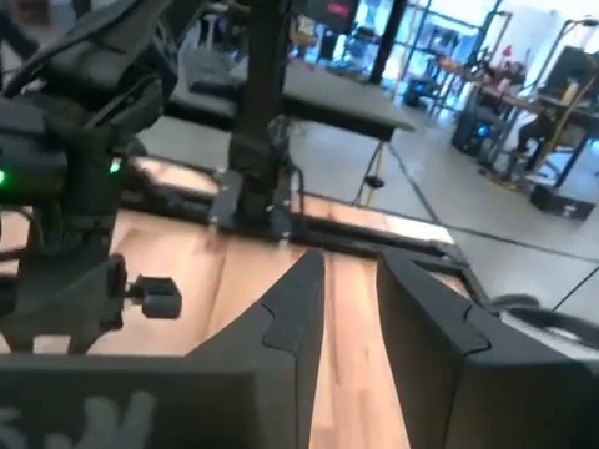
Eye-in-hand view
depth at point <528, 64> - 450.4 cm
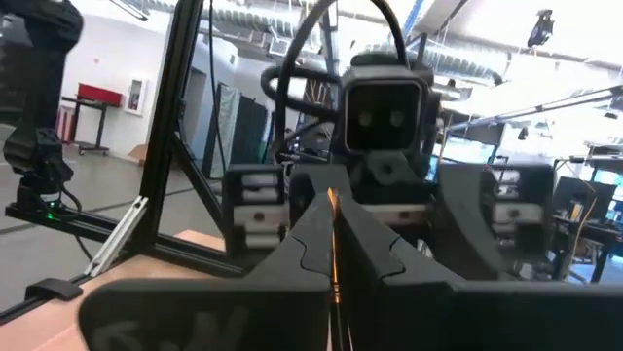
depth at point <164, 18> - 476.3 cm
